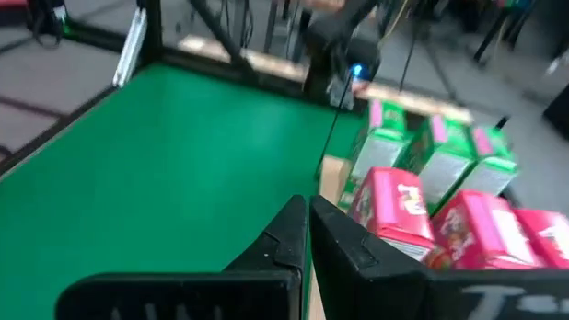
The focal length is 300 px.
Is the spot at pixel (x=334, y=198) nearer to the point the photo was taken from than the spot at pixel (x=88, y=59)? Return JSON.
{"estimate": true}
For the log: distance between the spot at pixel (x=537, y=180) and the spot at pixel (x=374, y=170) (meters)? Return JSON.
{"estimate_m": 2.420}
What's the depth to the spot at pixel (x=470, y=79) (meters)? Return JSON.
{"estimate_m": 3.271}
